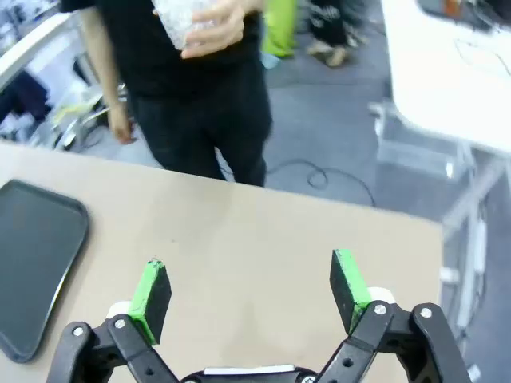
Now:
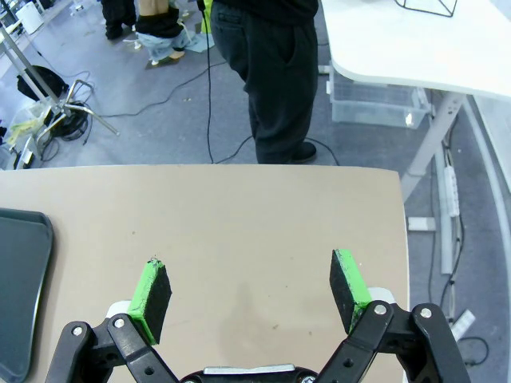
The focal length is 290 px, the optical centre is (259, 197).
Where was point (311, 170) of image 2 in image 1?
[356, 212]
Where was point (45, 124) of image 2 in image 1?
[93, 111]
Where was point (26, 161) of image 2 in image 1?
[67, 143]
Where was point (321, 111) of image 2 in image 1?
[366, 149]
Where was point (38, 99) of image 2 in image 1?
[90, 84]
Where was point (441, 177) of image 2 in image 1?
[472, 232]
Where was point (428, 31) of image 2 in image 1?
[484, 87]
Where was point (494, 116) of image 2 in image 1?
out of view
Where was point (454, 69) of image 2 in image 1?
[505, 129]
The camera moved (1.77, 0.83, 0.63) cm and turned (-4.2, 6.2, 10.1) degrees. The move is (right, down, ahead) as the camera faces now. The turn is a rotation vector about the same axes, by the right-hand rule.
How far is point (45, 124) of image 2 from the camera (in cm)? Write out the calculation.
Match in image 1: (93, 111)
Lens distortion: too large to triangulate
Depth ≈ 188.7 cm
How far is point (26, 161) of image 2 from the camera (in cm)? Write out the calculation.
Match in image 1: (67, 143)
Lens distortion: too large to triangulate
Depth ≈ 183.0 cm
